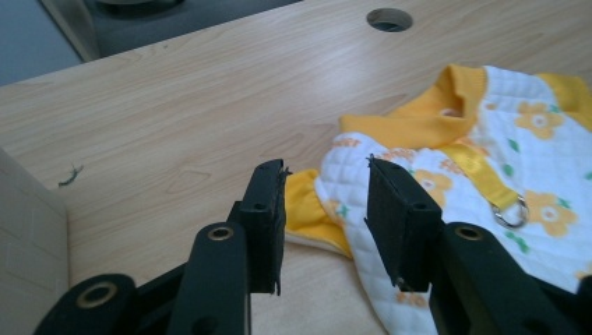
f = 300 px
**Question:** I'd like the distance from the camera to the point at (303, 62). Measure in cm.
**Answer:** It's roughly 28.5cm from the lens.

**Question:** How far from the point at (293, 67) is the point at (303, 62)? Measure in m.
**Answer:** Somewhere around 0.012m.

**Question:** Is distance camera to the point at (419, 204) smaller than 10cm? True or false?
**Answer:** true

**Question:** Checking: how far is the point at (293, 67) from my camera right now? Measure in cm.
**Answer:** About 28.1cm.

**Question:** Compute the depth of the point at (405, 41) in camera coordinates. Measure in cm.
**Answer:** The camera is 29.9cm from the point at (405, 41).

